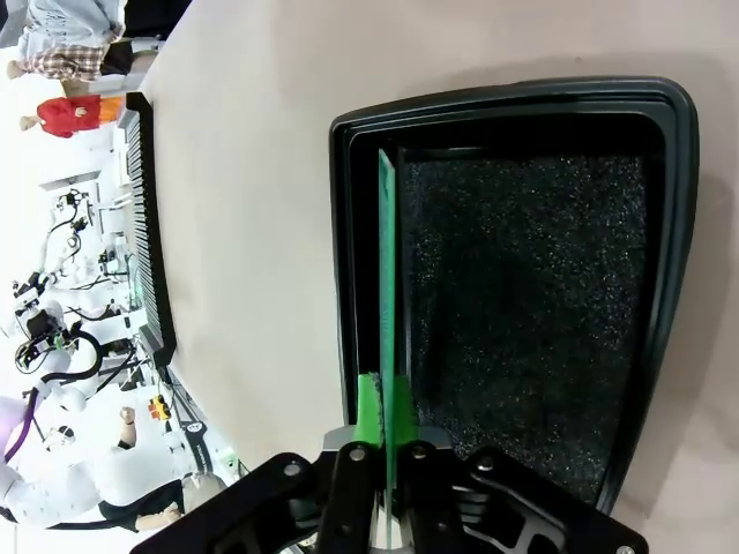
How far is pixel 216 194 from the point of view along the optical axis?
0.39 meters

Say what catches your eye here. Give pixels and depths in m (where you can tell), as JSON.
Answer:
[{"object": "PCB", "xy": [387, 278]}, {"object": "tray", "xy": [676, 231], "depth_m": 0.077}]

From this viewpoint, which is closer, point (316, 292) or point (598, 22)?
point (598, 22)

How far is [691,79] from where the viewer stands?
0.09 m

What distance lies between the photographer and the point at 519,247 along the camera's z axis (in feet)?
0.44

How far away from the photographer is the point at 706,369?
10.0 cm

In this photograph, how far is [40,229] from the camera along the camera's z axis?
371.4 cm

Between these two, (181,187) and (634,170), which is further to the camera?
(181,187)

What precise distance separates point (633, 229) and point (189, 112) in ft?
1.55

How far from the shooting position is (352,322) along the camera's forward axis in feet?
0.61

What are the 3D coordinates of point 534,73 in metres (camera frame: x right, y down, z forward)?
(0.059, -0.077, 0.129)

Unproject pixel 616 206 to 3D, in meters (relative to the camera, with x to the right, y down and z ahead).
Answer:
(0.071, -0.024, 0.105)

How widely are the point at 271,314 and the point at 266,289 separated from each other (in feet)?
0.07

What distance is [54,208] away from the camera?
12.470ft

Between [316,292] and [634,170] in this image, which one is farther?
[316,292]

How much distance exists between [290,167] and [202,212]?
21.6cm

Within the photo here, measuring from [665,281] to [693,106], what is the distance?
0.140 ft

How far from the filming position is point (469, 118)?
0.12m
